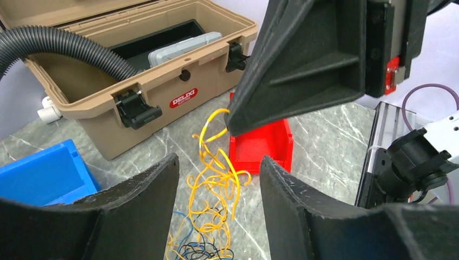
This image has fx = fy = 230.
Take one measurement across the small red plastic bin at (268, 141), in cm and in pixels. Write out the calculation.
True size ≈ 12.2 cm
Opposite edges: (229, 148), (293, 145)
Size in pixels = √((293 - 229)² + (148 - 145)²) = 64 px
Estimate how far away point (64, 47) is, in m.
0.413
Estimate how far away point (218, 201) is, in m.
0.444
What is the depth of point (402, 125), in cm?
60.6
